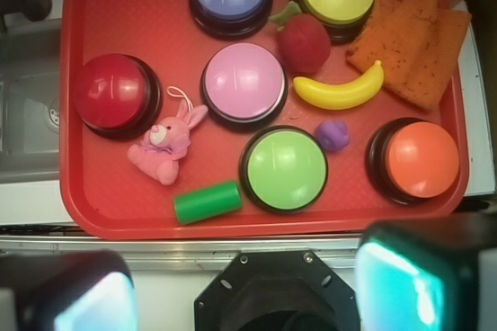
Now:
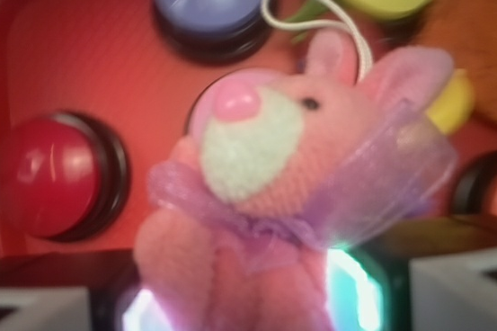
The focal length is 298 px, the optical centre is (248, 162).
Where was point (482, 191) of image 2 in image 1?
[382, 136]
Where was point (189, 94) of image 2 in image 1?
[205, 57]
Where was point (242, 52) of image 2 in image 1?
[243, 34]
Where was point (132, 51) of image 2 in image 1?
[171, 24]
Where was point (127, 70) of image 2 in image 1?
[166, 36]
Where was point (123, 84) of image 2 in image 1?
[163, 45]
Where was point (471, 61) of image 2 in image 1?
[390, 56]
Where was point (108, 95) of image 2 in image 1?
[152, 50]
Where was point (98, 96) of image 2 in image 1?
[145, 50]
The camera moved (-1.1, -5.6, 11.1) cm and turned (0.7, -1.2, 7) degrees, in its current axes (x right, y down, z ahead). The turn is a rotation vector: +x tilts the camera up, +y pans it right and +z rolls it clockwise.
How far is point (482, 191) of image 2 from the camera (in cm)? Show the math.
Same point in image 1: (382, 136)
Lens distortion: too large to triangulate
Estimated depth ≈ 17.4 cm
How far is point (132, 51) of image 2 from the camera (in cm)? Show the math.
Same point in image 1: (171, 24)
Lens distortion: small
Without the rotation = (171, 24) rotated by (-0.7, 1.2, -7) degrees = (162, 39)
Disparity in x = 162 − 132 = 30 px
Pixels from centre = 162 − 248 = -86 px
Depth = (focal length × move right − pixels from centre × move ahead) / disparity = (298 × (-1.1) − (-86) × 11.1) / 30 = (-327.8 − (-954.6)) / 30 = 626.8 / 30 = 20.9 cm
